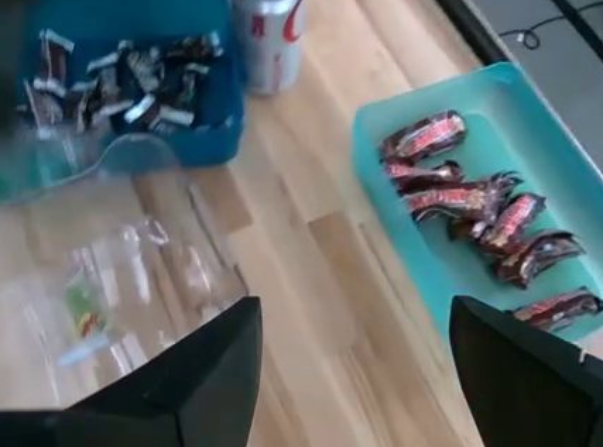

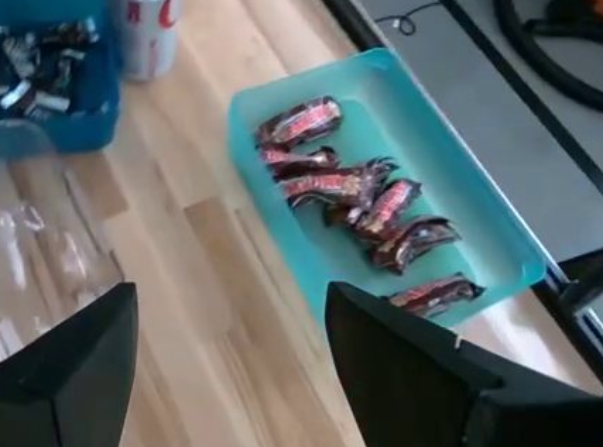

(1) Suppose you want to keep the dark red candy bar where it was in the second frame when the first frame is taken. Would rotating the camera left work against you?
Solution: Yes.
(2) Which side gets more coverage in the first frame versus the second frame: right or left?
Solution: Left.
